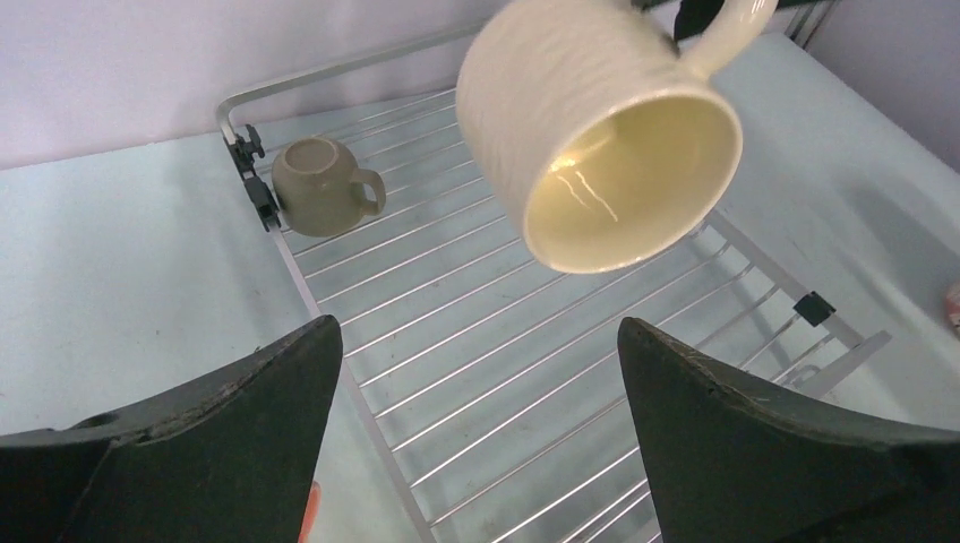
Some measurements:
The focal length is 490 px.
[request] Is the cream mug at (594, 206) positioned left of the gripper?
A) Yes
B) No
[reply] B
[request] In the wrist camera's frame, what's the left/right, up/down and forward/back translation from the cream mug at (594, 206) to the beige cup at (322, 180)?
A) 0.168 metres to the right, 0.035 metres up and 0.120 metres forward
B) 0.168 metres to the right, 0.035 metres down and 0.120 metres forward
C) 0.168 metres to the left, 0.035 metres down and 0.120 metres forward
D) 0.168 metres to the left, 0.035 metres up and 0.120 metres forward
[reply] D
